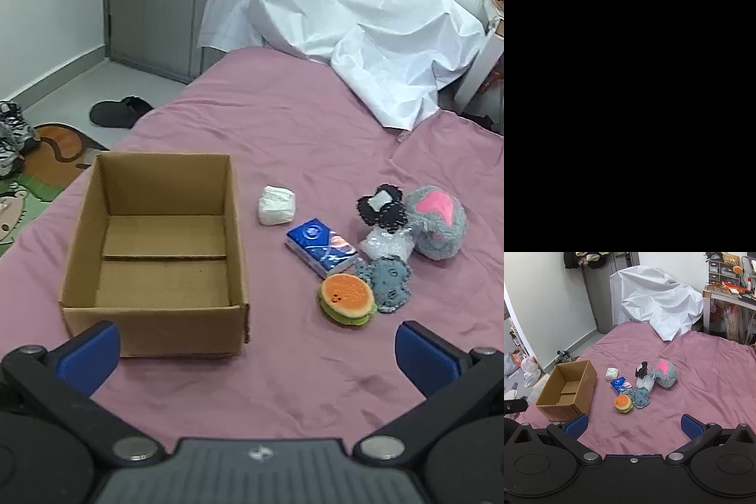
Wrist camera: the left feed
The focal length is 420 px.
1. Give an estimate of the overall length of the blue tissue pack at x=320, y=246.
About 7 cm.
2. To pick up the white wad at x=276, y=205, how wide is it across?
About 5 cm.
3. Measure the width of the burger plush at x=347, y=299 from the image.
About 6 cm.
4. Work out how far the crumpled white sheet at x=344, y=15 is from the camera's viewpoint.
About 88 cm.
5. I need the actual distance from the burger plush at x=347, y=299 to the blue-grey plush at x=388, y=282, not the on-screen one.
About 6 cm.
